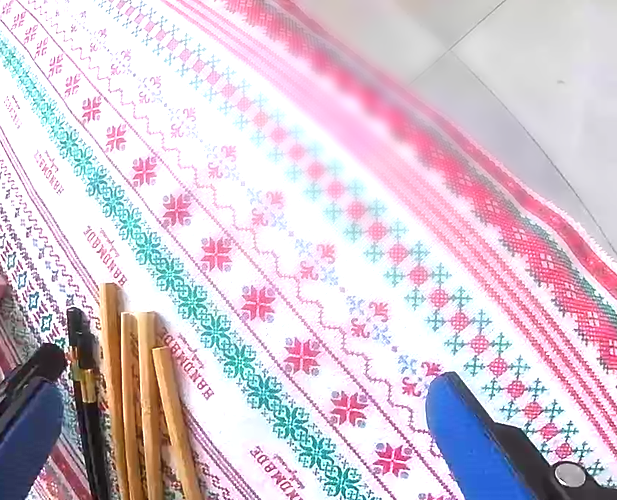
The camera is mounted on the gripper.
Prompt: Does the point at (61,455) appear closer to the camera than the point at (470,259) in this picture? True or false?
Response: false

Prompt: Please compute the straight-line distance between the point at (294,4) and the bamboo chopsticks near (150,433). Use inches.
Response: around 9.3 inches

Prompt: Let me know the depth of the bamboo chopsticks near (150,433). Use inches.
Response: around 8.2 inches

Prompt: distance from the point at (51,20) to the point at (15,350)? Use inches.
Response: around 9.1 inches

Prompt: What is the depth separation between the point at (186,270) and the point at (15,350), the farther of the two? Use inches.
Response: around 2.1 inches

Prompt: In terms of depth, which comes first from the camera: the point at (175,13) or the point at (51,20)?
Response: the point at (175,13)

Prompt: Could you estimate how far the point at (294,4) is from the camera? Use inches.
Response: around 8.6 inches

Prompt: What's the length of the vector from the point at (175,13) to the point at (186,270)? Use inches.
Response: around 5.2 inches

